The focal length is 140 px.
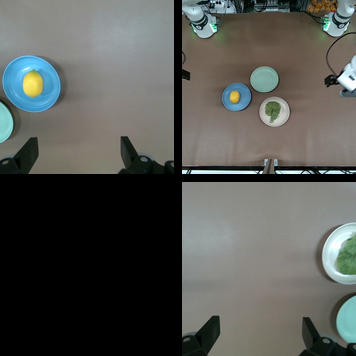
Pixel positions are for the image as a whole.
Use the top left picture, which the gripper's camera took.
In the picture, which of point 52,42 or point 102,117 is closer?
point 52,42

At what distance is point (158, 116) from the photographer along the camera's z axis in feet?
1.70

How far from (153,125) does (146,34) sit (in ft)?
1.09

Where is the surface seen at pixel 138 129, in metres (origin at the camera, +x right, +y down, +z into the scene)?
(0.198, 0.165, 0.535)

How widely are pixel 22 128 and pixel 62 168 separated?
239 millimetres

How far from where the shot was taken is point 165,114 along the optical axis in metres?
0.52

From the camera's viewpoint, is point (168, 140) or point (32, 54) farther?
point (168, 140)

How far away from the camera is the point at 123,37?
45.4 centimetres

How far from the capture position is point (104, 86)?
1.628 ft

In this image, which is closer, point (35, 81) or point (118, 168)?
point (35, 81)

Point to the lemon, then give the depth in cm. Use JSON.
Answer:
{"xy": [32, 83], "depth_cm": 44.2}

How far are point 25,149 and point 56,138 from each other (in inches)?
18.23

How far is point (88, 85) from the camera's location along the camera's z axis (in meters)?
0.50

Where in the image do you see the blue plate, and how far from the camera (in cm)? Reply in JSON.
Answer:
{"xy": [50, 94], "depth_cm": 50.0}

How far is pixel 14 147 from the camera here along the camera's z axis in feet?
1.88

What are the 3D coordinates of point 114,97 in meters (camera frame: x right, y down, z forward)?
(0.099, 0.037, 0.505)

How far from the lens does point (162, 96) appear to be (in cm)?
49.8

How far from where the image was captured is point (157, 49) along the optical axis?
45.9 cm

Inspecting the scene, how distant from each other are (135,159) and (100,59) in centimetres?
39.6
